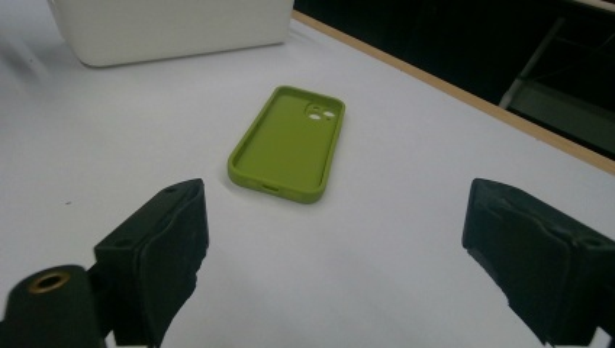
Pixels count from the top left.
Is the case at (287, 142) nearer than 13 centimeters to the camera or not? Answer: No
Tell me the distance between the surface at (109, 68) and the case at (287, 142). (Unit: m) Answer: 0.21 meters
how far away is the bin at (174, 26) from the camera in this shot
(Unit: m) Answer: 0.34 meters
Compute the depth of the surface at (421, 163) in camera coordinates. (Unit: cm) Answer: 30 centimeters
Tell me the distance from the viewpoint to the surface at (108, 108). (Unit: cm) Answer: 28 centimeters
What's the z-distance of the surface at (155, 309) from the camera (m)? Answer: 0.07 meters
